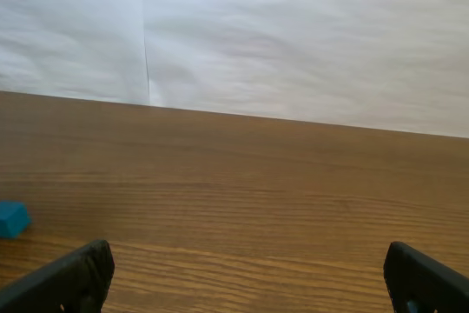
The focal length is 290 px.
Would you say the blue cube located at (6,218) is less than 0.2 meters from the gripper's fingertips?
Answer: no
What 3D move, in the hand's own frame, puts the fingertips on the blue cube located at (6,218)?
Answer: left 0.252 meters, then down 0.118 meters, then forward 0.149 meters
